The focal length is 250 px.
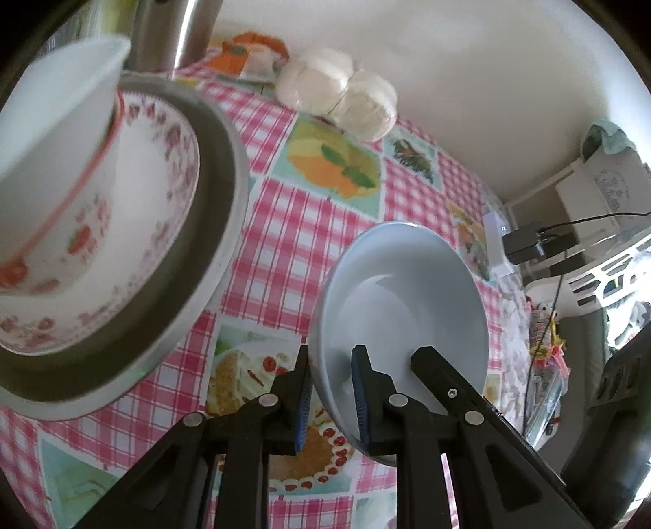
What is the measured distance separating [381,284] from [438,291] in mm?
38

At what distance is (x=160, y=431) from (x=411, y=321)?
0.170m

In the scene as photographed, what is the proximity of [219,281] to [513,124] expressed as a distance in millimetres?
616

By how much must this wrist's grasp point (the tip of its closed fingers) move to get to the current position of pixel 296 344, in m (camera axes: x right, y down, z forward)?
(-0.023, 0.005, 0.036)

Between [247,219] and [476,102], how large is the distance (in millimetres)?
501

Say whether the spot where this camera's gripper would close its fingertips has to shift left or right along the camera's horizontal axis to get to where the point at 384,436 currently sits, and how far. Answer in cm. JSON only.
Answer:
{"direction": "right", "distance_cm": 1.7}

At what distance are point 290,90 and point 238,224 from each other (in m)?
0.207

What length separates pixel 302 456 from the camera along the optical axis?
0.142m

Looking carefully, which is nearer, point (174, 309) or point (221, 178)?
point (174, 309)

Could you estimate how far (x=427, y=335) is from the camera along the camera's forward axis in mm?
144

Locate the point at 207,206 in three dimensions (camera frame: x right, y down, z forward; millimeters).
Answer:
(-62, -40, 111)

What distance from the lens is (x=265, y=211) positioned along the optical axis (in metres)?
0.186

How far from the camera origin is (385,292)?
0.445ft

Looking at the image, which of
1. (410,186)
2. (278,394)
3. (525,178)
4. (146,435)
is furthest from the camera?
(525,178)

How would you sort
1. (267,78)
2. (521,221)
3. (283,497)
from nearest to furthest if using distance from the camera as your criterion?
(283,497) < (267,78) < (521,221)

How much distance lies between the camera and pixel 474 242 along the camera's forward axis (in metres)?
0.336

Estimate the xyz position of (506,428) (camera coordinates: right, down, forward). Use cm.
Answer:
(6.1, 4.9, 5.9)

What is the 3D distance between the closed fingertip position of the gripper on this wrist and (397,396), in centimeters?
5.7

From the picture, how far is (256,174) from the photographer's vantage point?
0.629ft

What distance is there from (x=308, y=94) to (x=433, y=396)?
30.0 centimetres

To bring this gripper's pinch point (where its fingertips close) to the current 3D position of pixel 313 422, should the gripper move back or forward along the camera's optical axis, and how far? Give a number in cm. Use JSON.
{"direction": "forward", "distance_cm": 2.4}

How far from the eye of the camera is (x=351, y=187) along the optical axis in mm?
238

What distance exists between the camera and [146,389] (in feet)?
0.364

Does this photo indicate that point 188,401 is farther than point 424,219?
No

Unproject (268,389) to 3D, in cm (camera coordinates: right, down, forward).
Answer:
(-4.0, 6.7, 14.8)

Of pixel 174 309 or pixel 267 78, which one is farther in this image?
pixel 267 78

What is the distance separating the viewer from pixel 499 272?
0.344 metres
